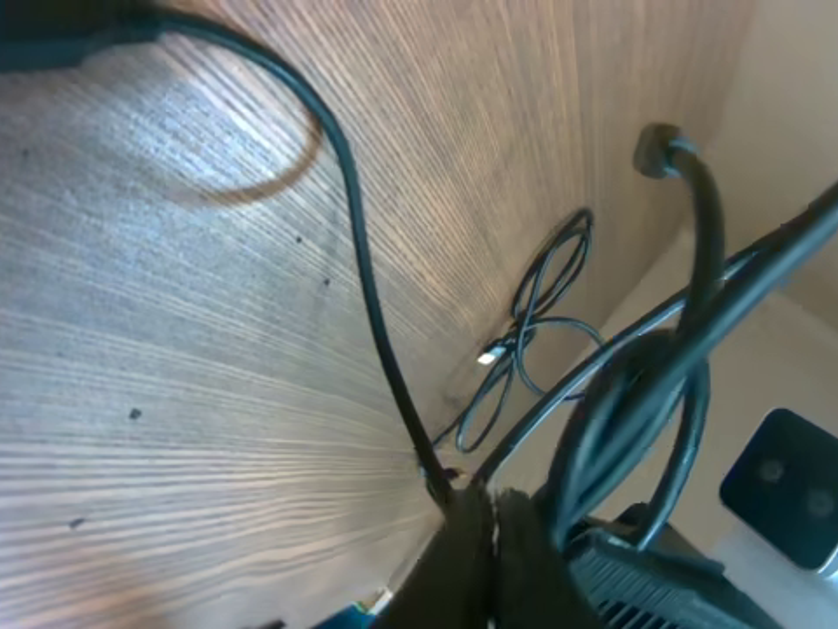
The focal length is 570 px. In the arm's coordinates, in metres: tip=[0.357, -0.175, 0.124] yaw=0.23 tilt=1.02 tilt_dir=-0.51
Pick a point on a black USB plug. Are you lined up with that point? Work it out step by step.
Black USB plug: at (14, 35)
Going straight down, the gripper lands at: (67, 132)
Offset right in the picture ≈ 0.005 m (measured parallel to the ground, though from here the point appears left of the landing spot)
Offset up in the picture ≈ 0.025 m
Picture right, in the arm's axes = (cos(yaw), sin(yaw)) = (cos(0.23), sin(0.23)) = (0.974, 0.228)
Picture up, in the arm's axes = (-sin(yaw), cos(yaw)) = (-0.228, 0.974)
Move = offset right · picture right + offset up · picture up = 0.005 · (0.974, 0.228) + 0.025 · (-0.228, 0.974) = (-0.001, 0.025) m
Target = tip + move = (0.357, -0.175) + (-0.001, 0.025) = (0.356, -0.150) m
Length of the move = √((-0.001)² + 0.025²) = 0.025 m
Lined up (within 0.02 m)? 0.025 ≥ 0.02, so no
